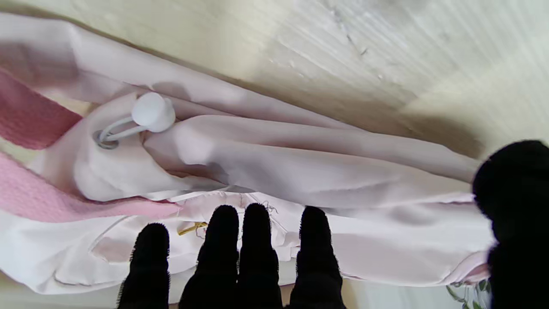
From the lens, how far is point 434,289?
2.522 feet

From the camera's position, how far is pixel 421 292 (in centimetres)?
73.3
